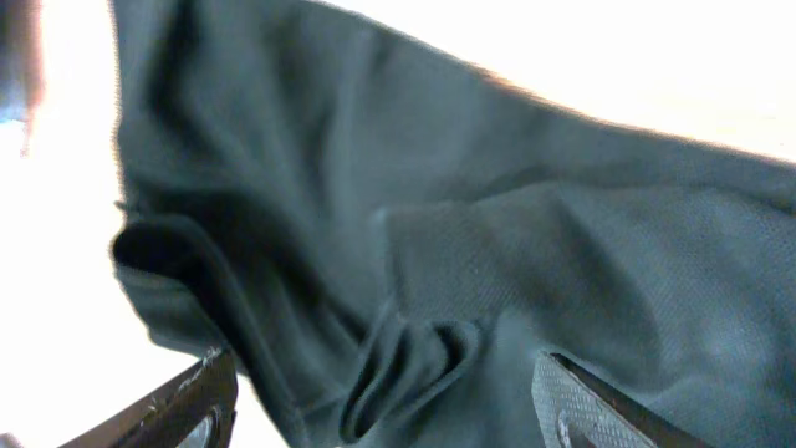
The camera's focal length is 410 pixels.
1. What horizontal-and-vertical displacement aligns the gripper with the black fabric at pixel (x=506, y=266)? [millimetres] Number only. Count right and up as positive.
35, 6
2. Is the black fabric at pixel (x=506, y=266) still farther away than 20 mm along the line the tool tip is pointing? Write 1 for yes and 0 for no.
1
